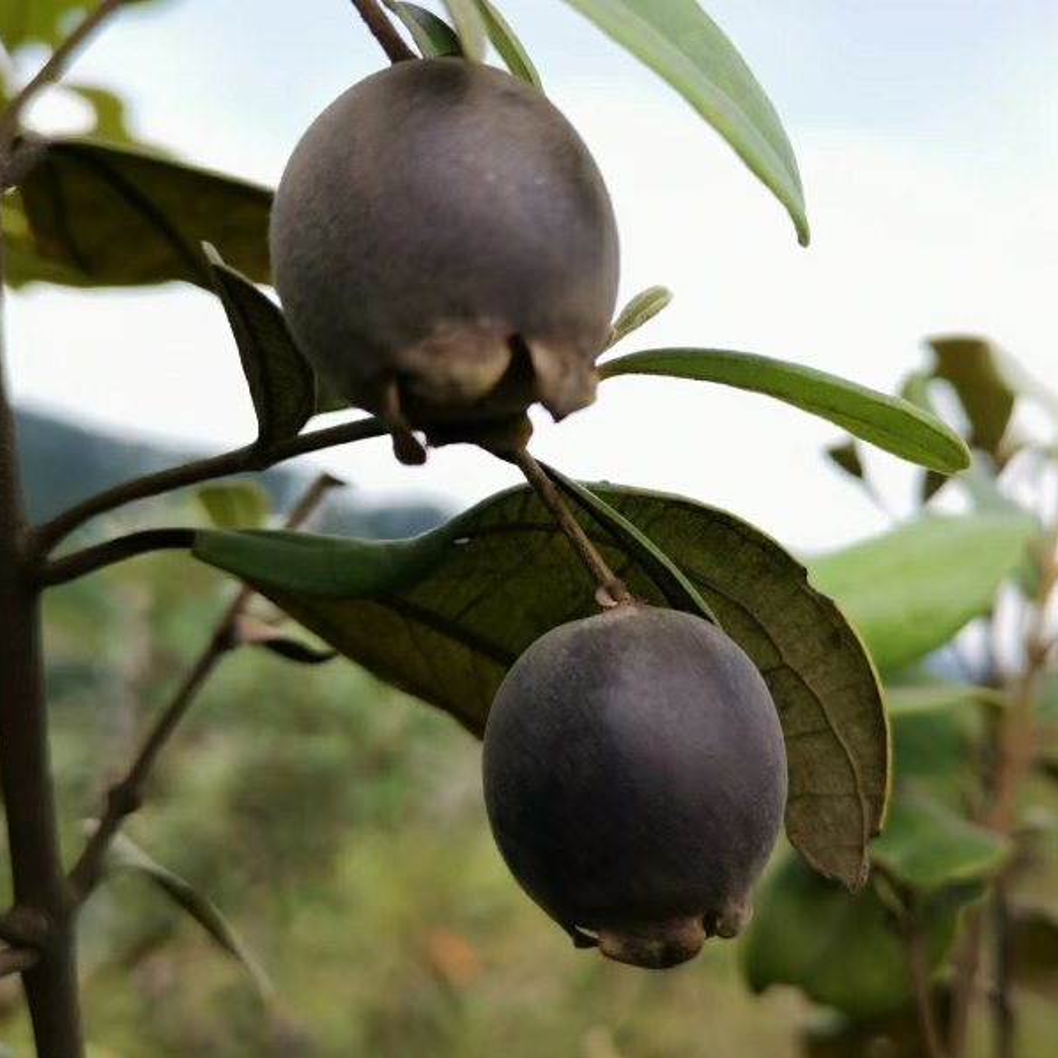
Operator: Distance of the green leaf seen at (540,586) from the lens, in centimeters?
Robot: The camera sees the green leaf seen at (540,586) at a depth of 10.7cm.
Operator: In this picture, how far from the camera is the surface at (536,156), in centimeters?
Robot: The surface at (536,156) appears at a camera distance of 8.3cm.
Operator: how far away is the fruit stem seen at (572,531) from the camera in this shot
Report lengths in centimeters.
Robot: The camera sees the fruit stem seen at (572,531) at a depth of 9.4cm.
Operator: Find the distance between the lower purple fruit seen at (636,781) and the camera. Report lengths in centimeters.
Robot: From the viewpoint of this photo, the lower purple fruit seen at (636,781) is 8.7cm away.
Operator: Depth comparison between the surface at (841,648) and the unripe fruit seen at (446,253): which is farther?
Robot: Looking at the surface at (841,648) and the unripe fruit seen at (446,253), the one further back is the surface at (841,648).
Operator: In this picture, how far from the camera is the surface at (584,701), in centimeters?
Robot: The scene depth at the surface at (584,701) is 8.8cm.
Operator: Compute the norm of the vector from the unripe fruit seen at (446,253) to the lower purple fruit seen at (636,781). Report lengths in centimeters.
Robot: The unripe fruit seen at (446,253) and the lower purple fruit seen at (636,781) sit about 2.1cm from each other.
